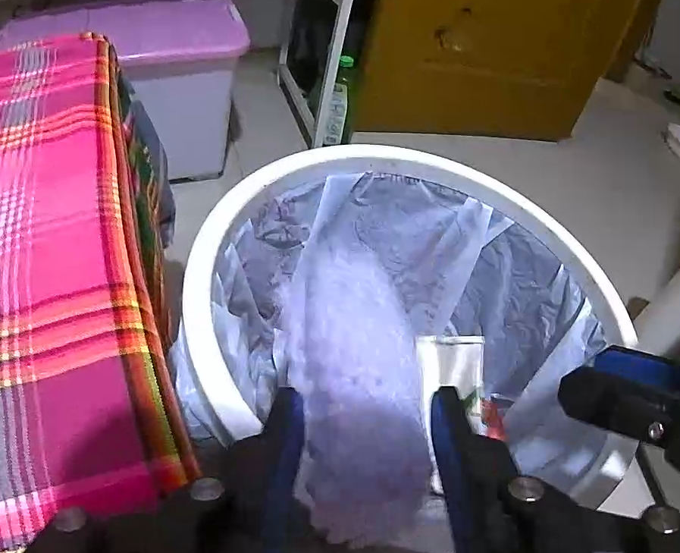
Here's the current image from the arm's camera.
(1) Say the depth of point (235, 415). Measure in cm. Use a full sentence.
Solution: The distance from the camera to point (235, 415) is 15.7 cm.
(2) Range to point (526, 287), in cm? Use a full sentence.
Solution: The estimated depth of point (526, 287) from the camera is 30.5 cm.
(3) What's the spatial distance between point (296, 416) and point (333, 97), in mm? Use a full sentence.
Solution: Between point (296, 416) and point (333, 97), the distance is 994 mm.
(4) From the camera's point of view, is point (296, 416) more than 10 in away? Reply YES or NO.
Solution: NO
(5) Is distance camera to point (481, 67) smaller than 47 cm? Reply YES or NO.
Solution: NO
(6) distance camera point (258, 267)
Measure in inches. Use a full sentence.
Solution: Looking through the camera, point (258, 267) is about 10.8 in away.
